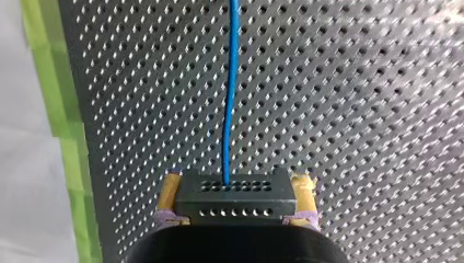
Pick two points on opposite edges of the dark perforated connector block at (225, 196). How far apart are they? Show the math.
Physical size ≈ 4.0 cm
Edges: (176, 196), (294, 196)
Size in pixels = 294 − 176 = 118 px
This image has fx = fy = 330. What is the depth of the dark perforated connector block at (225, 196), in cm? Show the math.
Distance from the camera = focal length × physical size ÷ size in pixels = 330 × 4.0 ÷ 118 = 11.2 cm
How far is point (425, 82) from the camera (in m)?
0.331
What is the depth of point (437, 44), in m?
0.316
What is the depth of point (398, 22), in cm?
31.6
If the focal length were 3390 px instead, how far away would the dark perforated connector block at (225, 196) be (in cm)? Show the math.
Distance from the camera = focal length × physical size ÷ size in pixels = 3390 × 4.0 ÷ 118 = 114.9 cm
